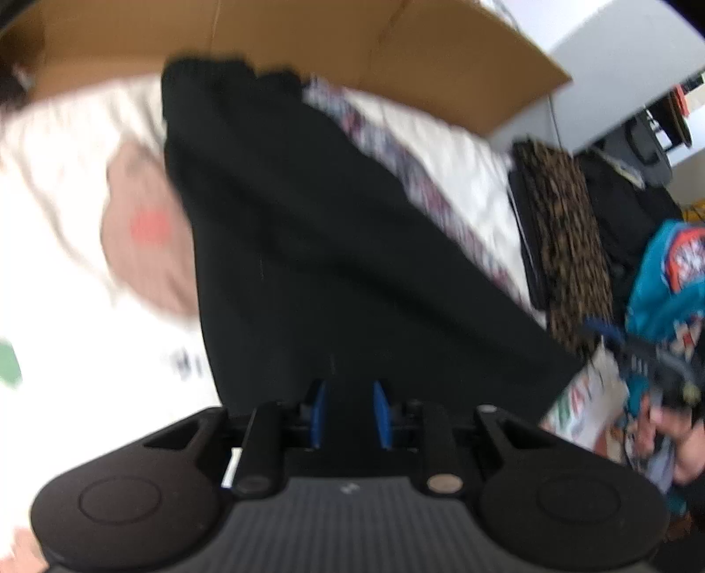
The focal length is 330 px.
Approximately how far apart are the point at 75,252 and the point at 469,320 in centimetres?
33.9

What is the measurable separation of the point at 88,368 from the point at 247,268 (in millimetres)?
140

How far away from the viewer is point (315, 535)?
0.143 feet

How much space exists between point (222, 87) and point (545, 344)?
1.387 feet

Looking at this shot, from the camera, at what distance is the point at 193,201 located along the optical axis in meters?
0.219

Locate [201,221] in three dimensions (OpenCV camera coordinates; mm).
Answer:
(-112, -64, 219)

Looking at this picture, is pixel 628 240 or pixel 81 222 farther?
pixel 628 240

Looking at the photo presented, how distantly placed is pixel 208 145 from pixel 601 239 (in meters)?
0.600

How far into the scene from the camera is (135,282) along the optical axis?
0.198 m

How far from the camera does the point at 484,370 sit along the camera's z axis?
284 mm

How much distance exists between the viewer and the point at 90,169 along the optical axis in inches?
7.60

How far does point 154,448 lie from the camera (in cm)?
6.6

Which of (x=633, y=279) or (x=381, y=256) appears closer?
(x=381, y=256)

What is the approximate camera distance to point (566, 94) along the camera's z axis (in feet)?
1.037

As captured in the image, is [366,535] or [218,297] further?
[218,297]

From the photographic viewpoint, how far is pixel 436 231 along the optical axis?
0.991 ft

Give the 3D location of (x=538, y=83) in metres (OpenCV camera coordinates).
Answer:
(0.226, -0.273, 0.281)
